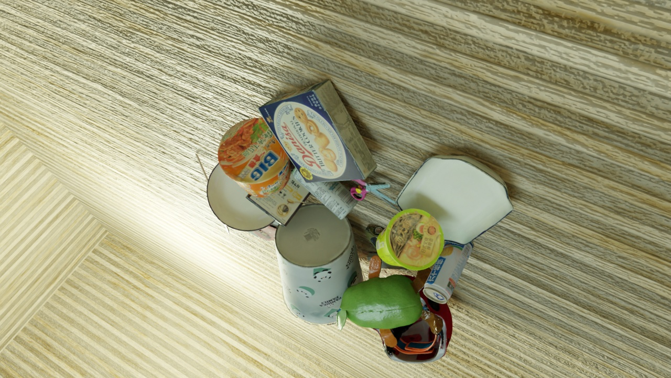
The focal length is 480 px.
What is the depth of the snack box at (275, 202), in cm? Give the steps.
Endpoints: (249, 200), (292, 169)
True size ≈ 12.4 cm
Size in the image = √((292 − 249)² + (200 − 169)²) = 53 px
Distance from the camera = focal length × true size ÷ size in the image = 480 × 12.4 ÷ 53 = 112.3 cm
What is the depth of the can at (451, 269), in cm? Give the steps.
Endpoints: (458, 244), (433, 301)
True size ≈ 12.3 cm
Size in the image = √((458 − 433)² + (301 − 244)²) = 62 px
Distance from the camera = focal length × true size ÷ size in the image = 480 × 12.3 ÷ 62 = 95.2 cm
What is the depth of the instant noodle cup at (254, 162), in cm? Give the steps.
Endpoints: (231, 126), (276, 192)
True size ≈ 16.9 cm
Size in the image = √((276 − 231)² + (192 − 126)²) = 80 px
Distance from the camera = focal length × true size ÷ size in the image = 480 × 16.9 ÷ 80 = 101.4 cm
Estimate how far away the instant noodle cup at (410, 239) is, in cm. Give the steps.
Endpoints: (376, 239), (444, 239)
True size ≈ 13.0 cm
Size in the image = 444 − 376 = 68 px
Distance from the camera = focal length × true size ÷ size in the image = 480 × 13.0 ÷ 68 = 91.8 cm
